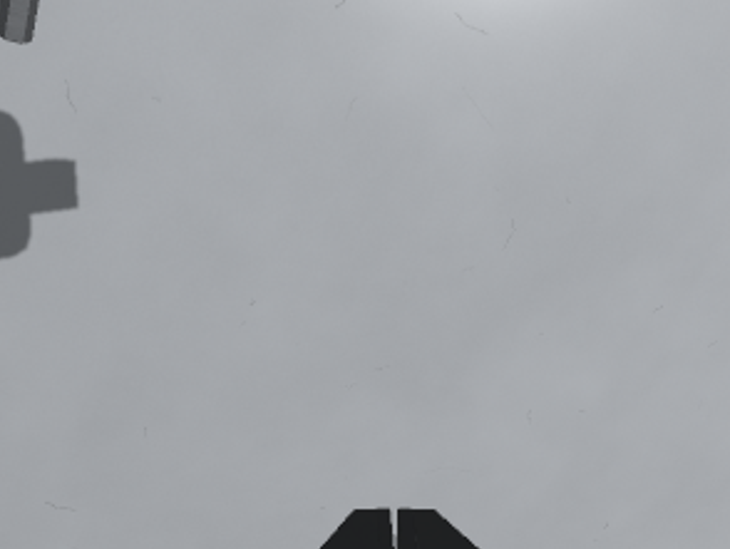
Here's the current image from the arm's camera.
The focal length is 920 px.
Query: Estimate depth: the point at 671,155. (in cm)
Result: 25.4 cm from the camera.
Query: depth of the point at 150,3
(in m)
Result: The camera is 0.194 m from the point at 150,3.
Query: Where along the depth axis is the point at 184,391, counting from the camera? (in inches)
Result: About 9.5 in from the camera.
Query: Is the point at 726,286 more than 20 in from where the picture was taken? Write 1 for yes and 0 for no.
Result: 0
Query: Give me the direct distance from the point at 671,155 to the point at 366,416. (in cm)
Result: Roughly 10.9 cm.
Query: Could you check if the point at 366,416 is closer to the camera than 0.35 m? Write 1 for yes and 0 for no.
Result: 1
